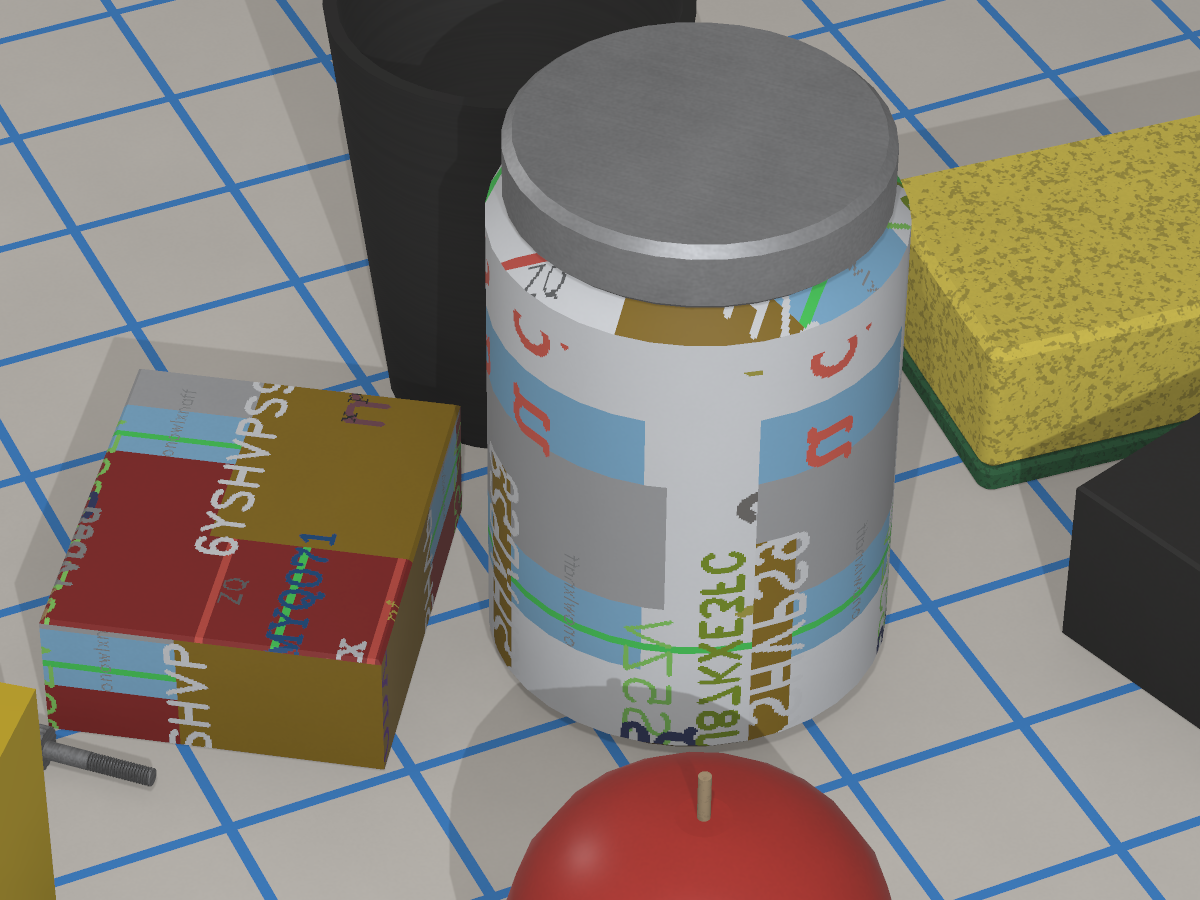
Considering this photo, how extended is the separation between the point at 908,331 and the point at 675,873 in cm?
23.5

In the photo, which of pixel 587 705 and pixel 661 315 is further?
pixel 587 705

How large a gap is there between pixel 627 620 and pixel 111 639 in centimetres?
10.4

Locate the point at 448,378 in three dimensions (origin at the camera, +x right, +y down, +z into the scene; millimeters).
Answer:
(-33, -16, 997)

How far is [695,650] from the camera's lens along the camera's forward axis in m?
0.912

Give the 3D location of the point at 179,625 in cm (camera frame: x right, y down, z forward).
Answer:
(-8.5, 3.5, 91.9)

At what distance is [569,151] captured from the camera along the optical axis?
0.875 metres

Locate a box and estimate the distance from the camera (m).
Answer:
(254, 569), 0.932 m

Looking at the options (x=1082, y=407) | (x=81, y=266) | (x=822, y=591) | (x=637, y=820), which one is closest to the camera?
(x=637, y=820)

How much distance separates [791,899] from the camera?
32.18 inches

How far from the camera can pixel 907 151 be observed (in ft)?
3.595

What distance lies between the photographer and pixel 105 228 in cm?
107.0

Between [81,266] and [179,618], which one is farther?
[81,266]

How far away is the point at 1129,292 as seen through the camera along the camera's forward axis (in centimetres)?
99.1

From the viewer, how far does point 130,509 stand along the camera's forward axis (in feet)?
3.104

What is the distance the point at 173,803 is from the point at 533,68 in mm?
195

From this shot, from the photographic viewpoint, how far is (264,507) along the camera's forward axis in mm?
947

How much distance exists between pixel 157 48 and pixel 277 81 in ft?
0.109
